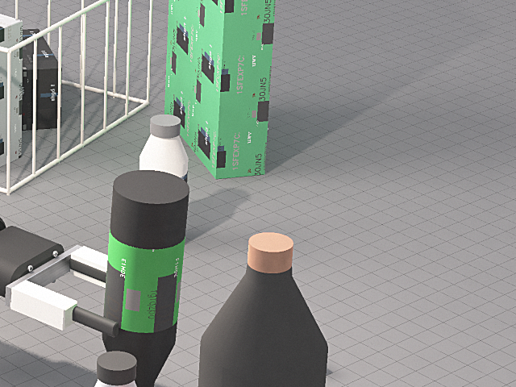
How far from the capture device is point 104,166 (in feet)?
7.369

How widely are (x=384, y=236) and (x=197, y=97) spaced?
282 millimetres

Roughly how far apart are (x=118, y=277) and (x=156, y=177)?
8.5cm

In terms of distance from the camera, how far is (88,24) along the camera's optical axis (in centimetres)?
264.9

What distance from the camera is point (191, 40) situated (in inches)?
89.16

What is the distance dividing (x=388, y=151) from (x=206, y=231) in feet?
1.007

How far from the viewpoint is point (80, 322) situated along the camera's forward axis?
5.430ft

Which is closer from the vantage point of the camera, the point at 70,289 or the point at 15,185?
the point at 70,289

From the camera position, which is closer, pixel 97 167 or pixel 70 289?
pixel 70 289

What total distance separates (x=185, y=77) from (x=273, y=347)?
0.953m

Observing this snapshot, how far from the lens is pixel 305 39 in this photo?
104.14 inches

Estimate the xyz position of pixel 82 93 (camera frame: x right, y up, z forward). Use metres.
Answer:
(-0.192, 0.109, 2.260)

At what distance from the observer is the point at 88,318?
5.411ft

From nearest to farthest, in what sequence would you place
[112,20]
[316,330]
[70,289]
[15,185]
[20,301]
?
[316,330], [20,301], [70,289], [15,185], [112,20]

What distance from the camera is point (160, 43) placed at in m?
2.602

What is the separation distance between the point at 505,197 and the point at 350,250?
229 mm

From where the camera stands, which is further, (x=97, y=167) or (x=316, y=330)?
(x=97, y=167)

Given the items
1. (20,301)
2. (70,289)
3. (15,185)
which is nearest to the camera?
(20,301)

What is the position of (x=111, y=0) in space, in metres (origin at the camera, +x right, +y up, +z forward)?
(-0.194, 0.256, 2.738)

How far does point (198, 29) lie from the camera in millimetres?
2237

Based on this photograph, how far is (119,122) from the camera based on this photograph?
2.352m

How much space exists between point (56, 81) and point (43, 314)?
69.1cm

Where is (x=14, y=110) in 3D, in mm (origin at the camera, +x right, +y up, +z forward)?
(-262, 89, 2222)
